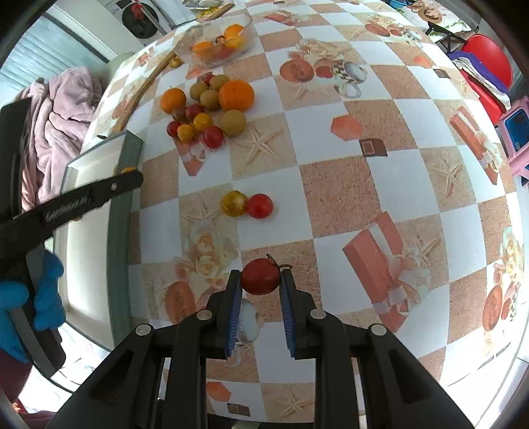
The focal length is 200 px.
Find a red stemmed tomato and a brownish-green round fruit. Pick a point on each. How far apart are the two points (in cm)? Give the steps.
Red stemmed tomato: at (260, 277), depth ≈ 11.0 cm
Brownish-green round fruit: at (234, 119), depth ≈ 17.9 cm
Difference across the image ≈ 13.4 cm
Depth difference = 17.9 - 11.0 = 6.9 cm
Straight-line distance = sqrt(difference across the image^2 + depth difference^2) = sqrt(13.4^2 + 6.9^2) = 15.1 cm
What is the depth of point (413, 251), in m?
0.137
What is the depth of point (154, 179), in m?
0.221
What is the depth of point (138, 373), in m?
0.041
